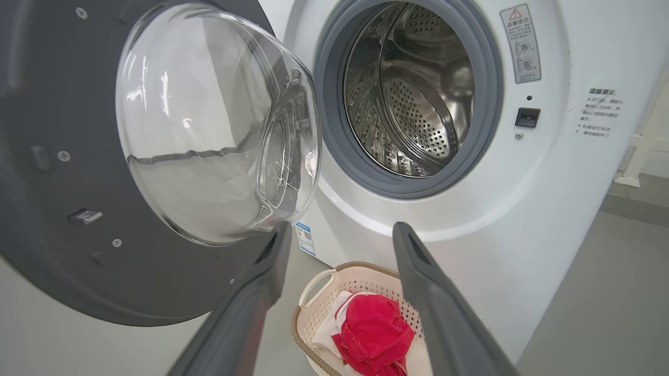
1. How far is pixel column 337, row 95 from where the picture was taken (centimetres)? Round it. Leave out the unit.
55
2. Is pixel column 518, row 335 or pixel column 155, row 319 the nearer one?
pixel column 155, row 319
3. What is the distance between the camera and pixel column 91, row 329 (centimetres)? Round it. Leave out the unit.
61
